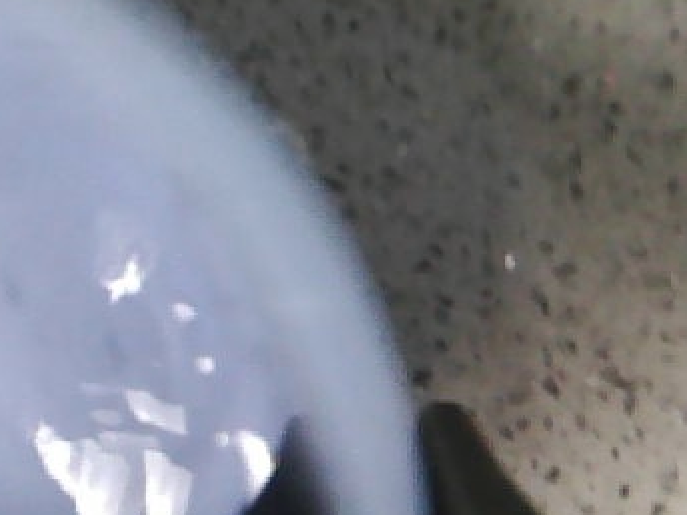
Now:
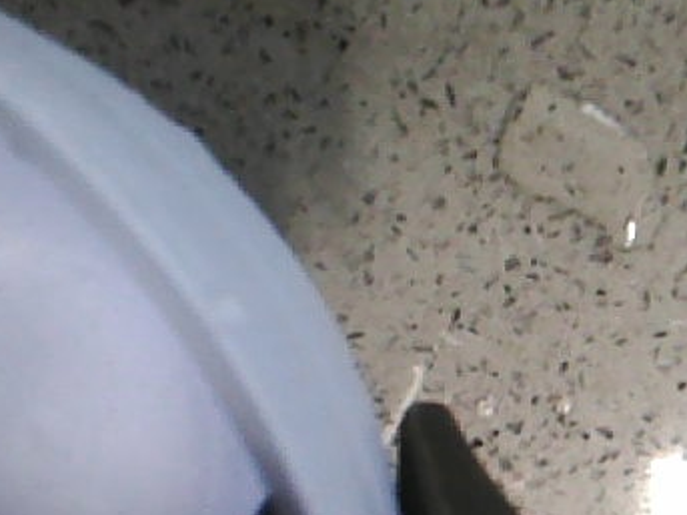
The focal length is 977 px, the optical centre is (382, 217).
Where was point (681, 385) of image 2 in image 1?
out of view
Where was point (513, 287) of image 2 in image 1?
out of view
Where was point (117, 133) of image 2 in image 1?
moved
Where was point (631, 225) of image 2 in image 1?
out of view
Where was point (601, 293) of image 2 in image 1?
out of view
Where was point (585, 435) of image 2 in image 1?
out of view
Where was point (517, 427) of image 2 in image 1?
out of view
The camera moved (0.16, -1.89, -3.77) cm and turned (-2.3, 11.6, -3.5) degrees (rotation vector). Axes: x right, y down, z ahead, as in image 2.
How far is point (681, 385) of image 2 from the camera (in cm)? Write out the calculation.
Match in image 1: out of view, so can't triangulate
Depth ≈ 17.3 cm
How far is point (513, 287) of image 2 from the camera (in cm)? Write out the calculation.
Match in image 1: out of view, so can't triangulate
Depth ≈ 17.2 cm
